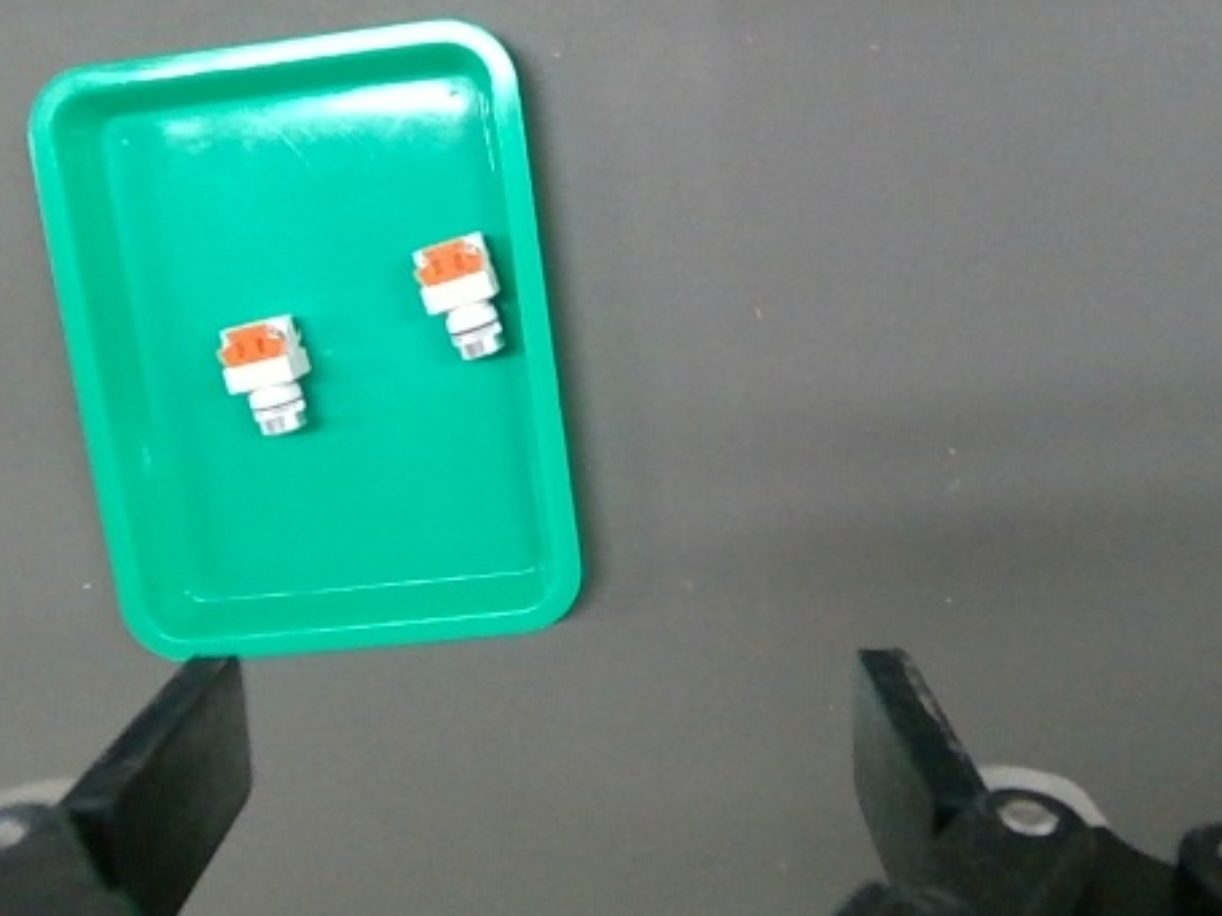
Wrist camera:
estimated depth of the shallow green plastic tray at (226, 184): 22.7 in
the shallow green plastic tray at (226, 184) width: 10.3 in
